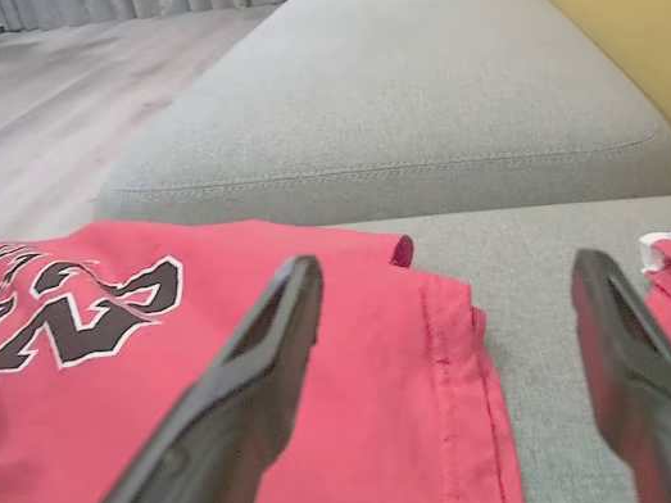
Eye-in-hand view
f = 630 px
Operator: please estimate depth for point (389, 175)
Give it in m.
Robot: 0.538 m
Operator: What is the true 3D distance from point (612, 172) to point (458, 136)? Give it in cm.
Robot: 13.6 cm
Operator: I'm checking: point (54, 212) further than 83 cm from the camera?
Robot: yes
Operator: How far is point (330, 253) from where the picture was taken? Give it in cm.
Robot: 29.3 cm
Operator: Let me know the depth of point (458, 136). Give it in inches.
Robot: 21.3 in
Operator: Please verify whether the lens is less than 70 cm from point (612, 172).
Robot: yes
